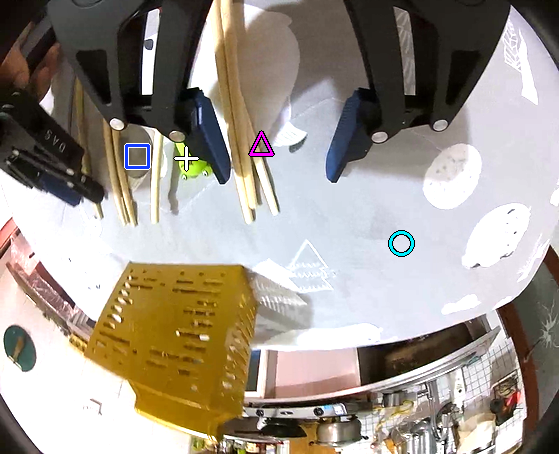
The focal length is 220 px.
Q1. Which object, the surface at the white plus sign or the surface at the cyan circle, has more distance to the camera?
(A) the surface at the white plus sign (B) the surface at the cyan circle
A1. B

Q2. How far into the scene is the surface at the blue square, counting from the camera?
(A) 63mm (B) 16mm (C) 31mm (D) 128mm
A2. D

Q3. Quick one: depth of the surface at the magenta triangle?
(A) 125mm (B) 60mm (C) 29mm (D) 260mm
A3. A

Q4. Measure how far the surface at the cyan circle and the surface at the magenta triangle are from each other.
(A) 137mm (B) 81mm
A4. A

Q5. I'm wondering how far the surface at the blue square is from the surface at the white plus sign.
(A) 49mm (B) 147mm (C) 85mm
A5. A

